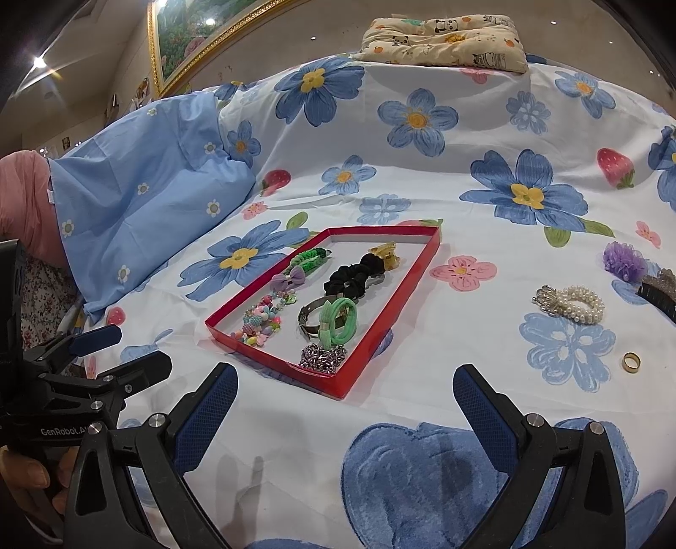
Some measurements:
Depth to pixel (301, 491), please. (in cm) ~11.9 cm
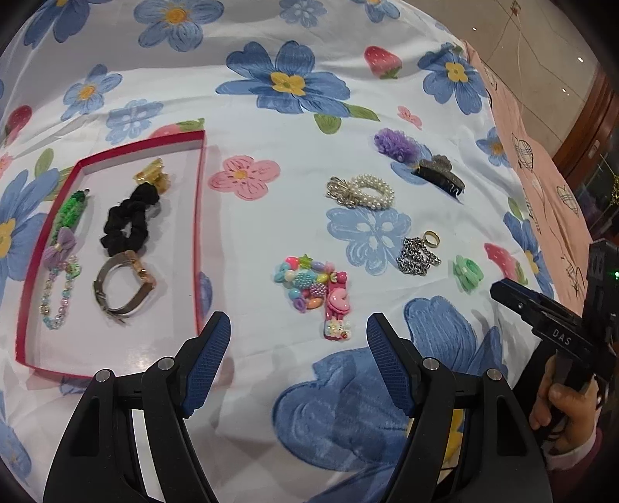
Depth to pixel (353, 244), please. (in cm) ~23.8 cm
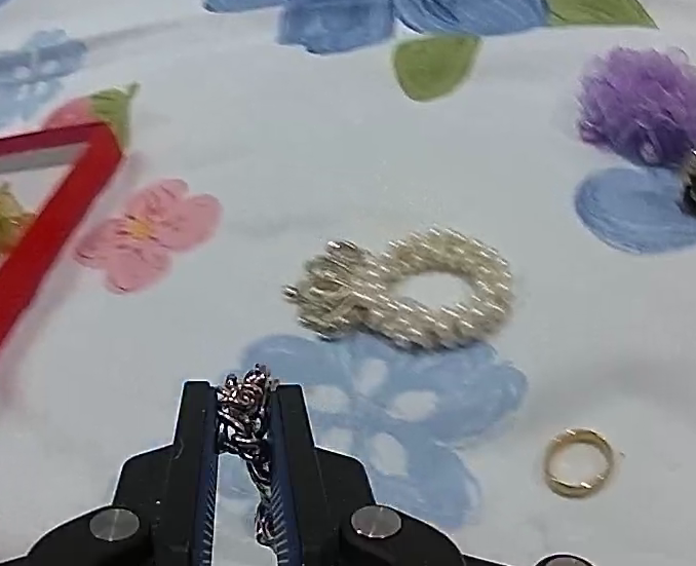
Depth to pixel (374, 313), please. (in cm) ~24.8 cm
